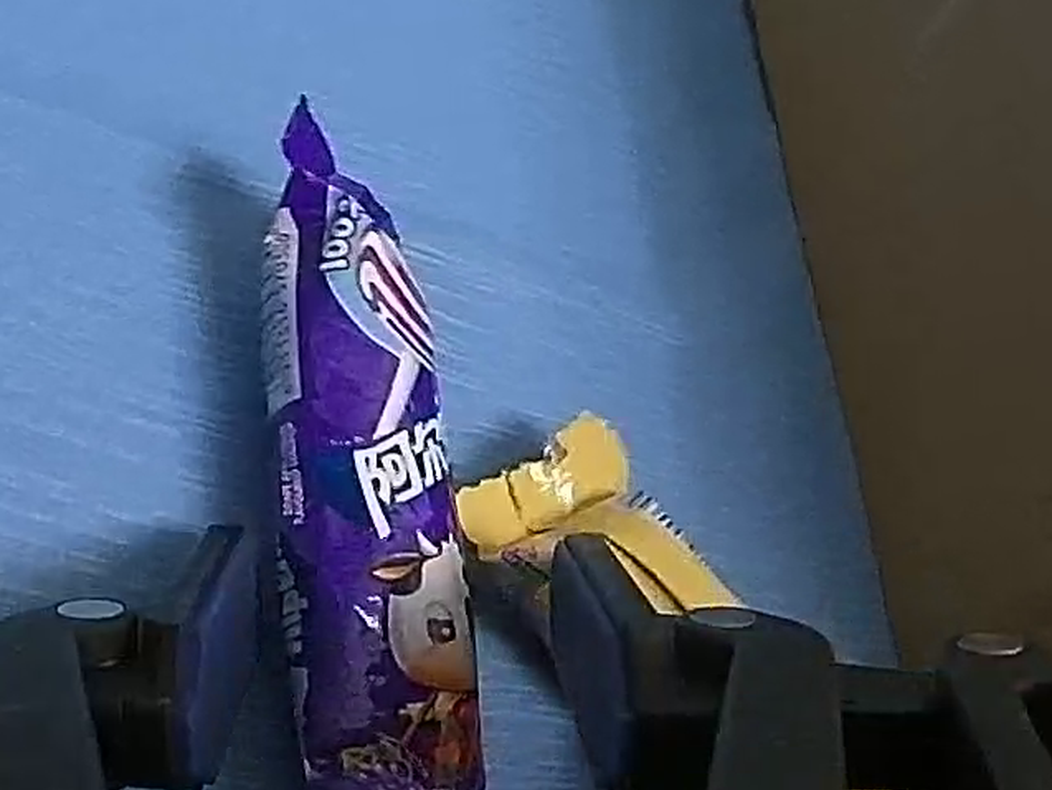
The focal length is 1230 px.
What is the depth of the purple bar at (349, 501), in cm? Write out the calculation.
Real size ~ 2.4 cm
Opposite edges: (274, 509), (455, 490)
Apparent size = sqrt((455 - 274)**2 + (509 - 490)**2) = 182 px
Distance = focal length * real size / apparent size = 1230 * 2.4 / 182 = 16.2 cm
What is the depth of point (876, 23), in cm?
28.2
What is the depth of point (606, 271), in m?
0.252
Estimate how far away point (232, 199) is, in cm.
21.7
